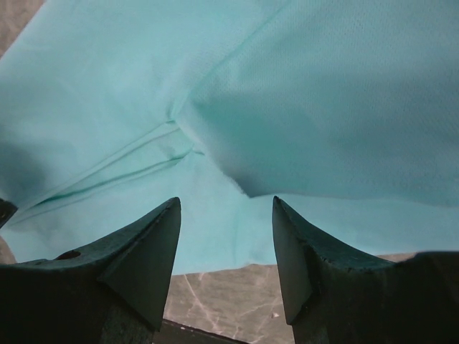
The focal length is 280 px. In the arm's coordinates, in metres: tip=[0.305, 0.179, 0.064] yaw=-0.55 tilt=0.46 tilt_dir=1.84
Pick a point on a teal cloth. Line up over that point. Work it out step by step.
Teal cloth: at (222, 105)
Where the gripper would land: (253, 161)
Gap right in the image ≈ -0.021 m
Gap up in the image ≈ 0.036 m
Image right, in the arm's axes = (cos(yaw), sin(yaw)) = (cos(-0.55), sin(-0.55)) = (0.853, -0.523)
Image up, in the arm's axes = (-sin(yaw), cos(yaw)) = (0.523, 0.853)
Move = gap right · image right + gap up · image up = -0.021 · (0.853, -0.523) + 0.036 · (0.523, 0.853) = (0.001, 0.042) m
New position = tip + move = (0.305, 0.179) + (0.001, 0.042) = (0.306, 0.221) m
Length of the move = √(0.001² + 0.042²) = 0.042 m
Lined up before the move (within 0.02 m)? 0.042 ≥ 0.02, so no
